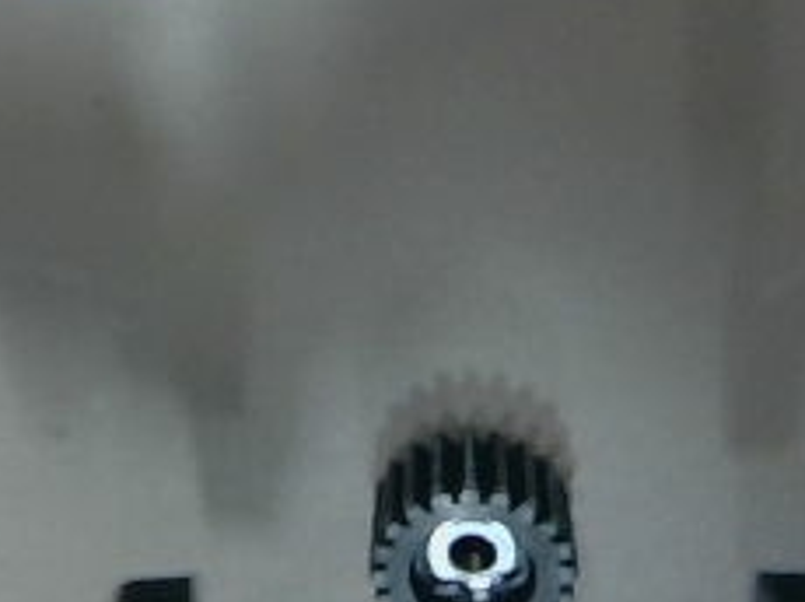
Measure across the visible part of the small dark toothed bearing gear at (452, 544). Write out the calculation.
True size: about 2.1 cm
Opposite edges: (372, 544), (572, 544)
Apparent size = 572 - 372 = 200 px
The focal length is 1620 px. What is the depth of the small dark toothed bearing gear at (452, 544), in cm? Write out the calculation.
Depth = focal length * true size / apparent size = 1620 * 2.1 / 200 = 17.0 cm
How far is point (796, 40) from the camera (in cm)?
15.7
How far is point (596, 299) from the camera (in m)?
0.167
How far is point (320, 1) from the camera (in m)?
0.159
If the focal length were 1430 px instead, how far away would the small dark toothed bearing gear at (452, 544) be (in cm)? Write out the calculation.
Depth = focal length * true size / apparent size = 1430 * 2.1 / 200 = 15.0 cm
